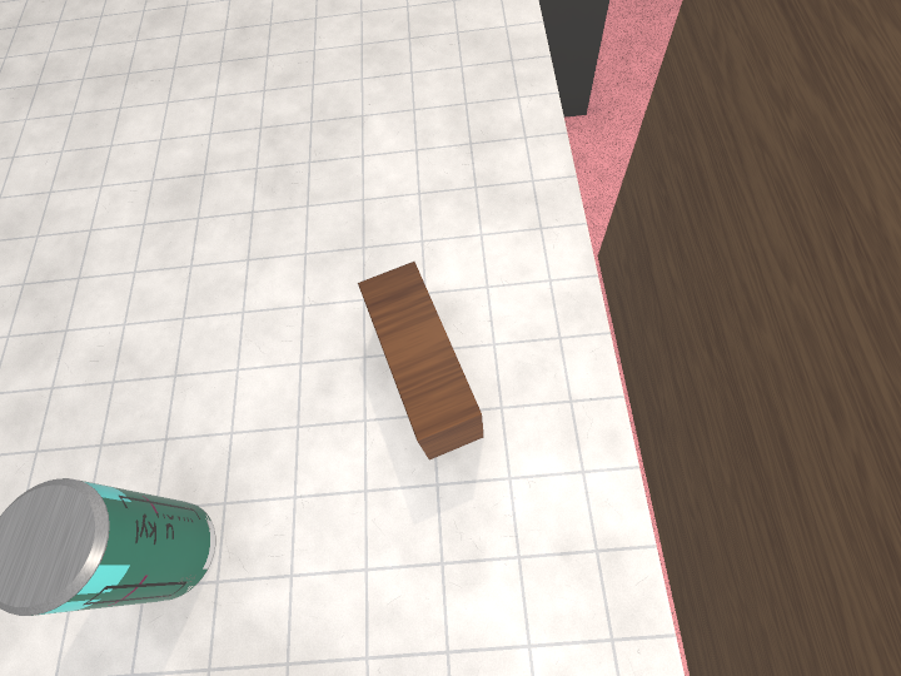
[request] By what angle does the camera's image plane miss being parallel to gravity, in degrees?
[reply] Roughly 66 deg.
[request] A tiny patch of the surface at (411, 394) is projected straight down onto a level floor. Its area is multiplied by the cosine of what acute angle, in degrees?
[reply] Roughly 0 deg.
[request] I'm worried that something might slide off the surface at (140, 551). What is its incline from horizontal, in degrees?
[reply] Roughly 90 deg.
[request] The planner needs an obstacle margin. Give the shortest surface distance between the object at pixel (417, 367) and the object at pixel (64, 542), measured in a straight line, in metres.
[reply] Roughly 0.161 m.
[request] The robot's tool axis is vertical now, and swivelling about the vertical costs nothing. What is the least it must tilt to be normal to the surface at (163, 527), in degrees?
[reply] Roughly 90 deg.
